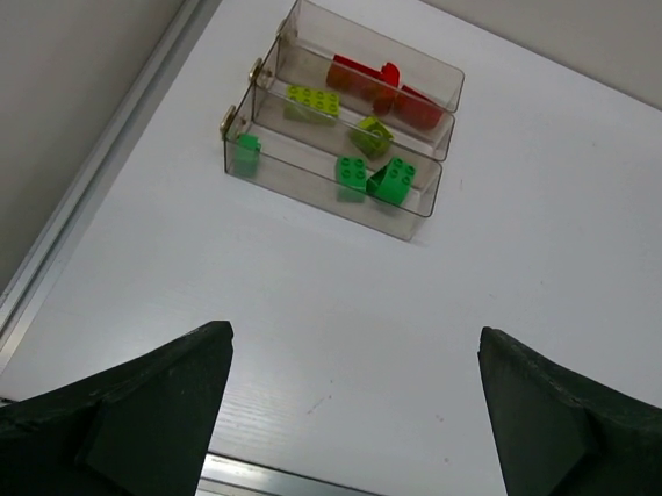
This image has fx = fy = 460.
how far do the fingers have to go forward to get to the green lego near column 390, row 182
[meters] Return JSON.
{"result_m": 0.325}
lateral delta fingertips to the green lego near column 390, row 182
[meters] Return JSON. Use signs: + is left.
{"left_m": -0.024}
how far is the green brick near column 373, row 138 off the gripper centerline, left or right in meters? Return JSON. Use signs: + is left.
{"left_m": -0.005}
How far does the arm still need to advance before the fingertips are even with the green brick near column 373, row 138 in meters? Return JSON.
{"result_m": 0.387}
